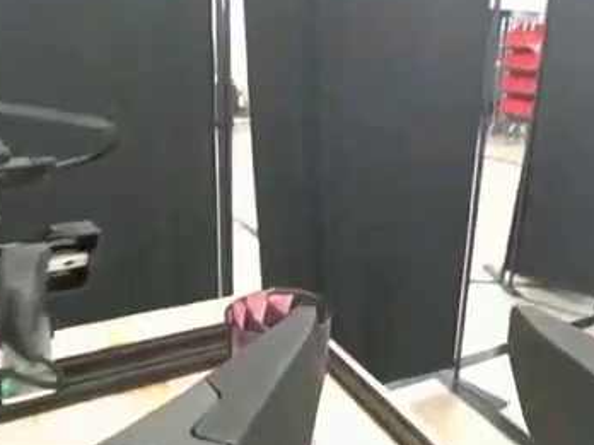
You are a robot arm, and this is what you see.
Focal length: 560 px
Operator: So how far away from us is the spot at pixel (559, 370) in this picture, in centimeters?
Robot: 8.0 cm
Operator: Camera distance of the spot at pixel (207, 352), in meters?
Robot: 0.707 m
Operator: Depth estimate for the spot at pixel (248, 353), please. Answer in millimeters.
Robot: 84 mm
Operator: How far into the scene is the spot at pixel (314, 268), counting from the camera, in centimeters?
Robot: 165.6 cm
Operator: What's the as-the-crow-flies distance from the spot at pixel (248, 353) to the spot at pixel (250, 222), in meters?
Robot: 1.576 m
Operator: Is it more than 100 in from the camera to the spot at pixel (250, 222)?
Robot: no
